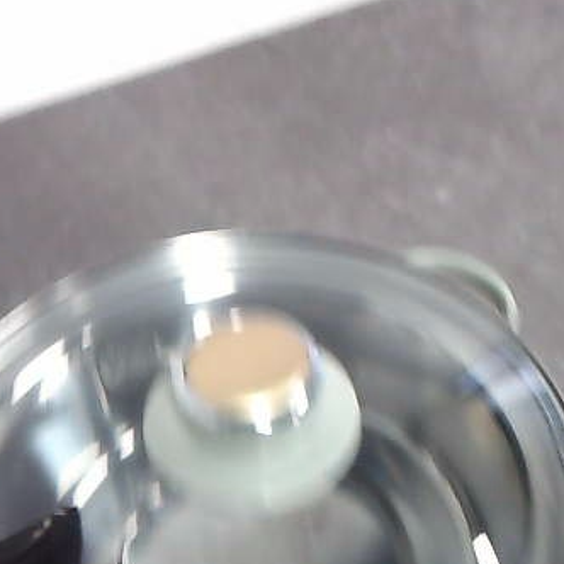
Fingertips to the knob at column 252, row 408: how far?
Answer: Roughly 0.098 m.
